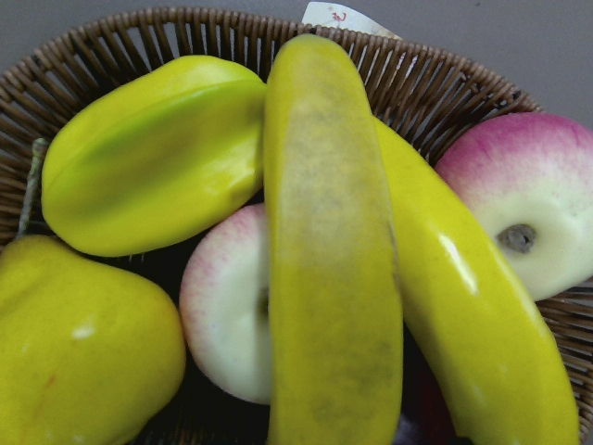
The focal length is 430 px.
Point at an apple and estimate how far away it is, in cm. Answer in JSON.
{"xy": [223, 292], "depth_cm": 14.6}
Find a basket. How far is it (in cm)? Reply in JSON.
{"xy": [429, 92], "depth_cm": 21.6}
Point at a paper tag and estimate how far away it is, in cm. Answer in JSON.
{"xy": [340, 19], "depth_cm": 23.9}
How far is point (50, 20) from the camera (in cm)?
21.7
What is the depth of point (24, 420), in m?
0.126
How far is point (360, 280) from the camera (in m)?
0.121
